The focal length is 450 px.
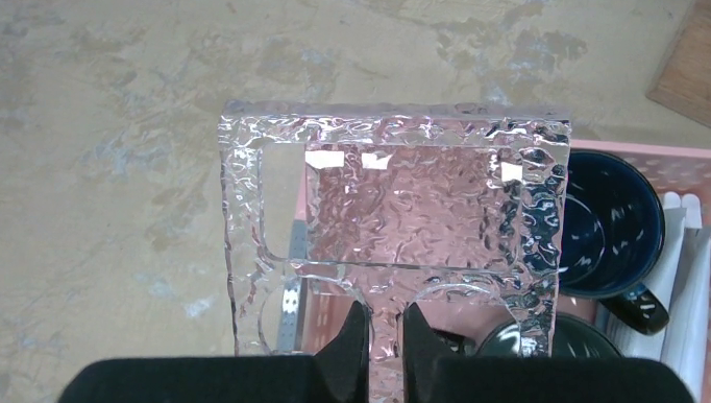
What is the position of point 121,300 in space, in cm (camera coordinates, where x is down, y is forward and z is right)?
(7.9, 38.2, -18.8)

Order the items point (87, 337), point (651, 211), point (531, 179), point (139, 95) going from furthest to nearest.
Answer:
point (139, 95) > point (87, 337) > point (651, 211) > point (531, 179)

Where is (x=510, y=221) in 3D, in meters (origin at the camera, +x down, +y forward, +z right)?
(0.006, 0.123, 0.043)

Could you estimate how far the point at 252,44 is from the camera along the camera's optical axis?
1.359ft

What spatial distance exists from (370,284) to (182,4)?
0.398 metres

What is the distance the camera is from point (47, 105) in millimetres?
430

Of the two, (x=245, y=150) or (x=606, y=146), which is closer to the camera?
(x=245, y=150)

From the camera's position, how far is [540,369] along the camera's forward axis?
3.3 cm

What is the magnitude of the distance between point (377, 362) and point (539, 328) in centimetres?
5.0

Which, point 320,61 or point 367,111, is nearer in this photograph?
point 367,111

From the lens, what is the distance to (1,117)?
0.435m

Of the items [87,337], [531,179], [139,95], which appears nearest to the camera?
[531,179]

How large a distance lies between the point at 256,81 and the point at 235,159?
288 mm

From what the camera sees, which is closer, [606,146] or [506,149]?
[506,149]

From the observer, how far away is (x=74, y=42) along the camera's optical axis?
1.448ft

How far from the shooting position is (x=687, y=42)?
0.343 metres

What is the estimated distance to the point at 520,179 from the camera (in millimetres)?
120

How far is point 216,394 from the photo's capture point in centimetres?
3.3

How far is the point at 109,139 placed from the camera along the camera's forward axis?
41.4cm

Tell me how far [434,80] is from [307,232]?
279 millimetres

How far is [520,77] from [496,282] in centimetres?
29.2

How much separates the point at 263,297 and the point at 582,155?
0.698 ft

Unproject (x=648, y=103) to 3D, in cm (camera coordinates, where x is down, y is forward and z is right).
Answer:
(-8.0, 34.9, 24.2)
